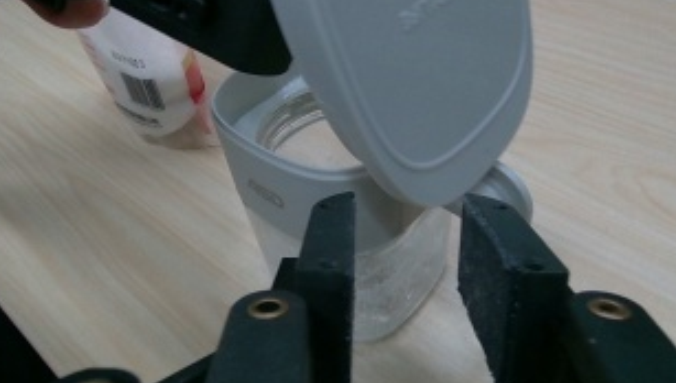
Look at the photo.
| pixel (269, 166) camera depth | 142 mm |
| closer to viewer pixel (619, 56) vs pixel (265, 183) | pixel (265, 183) |
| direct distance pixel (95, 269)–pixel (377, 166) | 198 mm |
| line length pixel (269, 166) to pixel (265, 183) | 10 mm |
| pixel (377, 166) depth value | 109 mm |
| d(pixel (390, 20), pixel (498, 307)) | 65 mm |
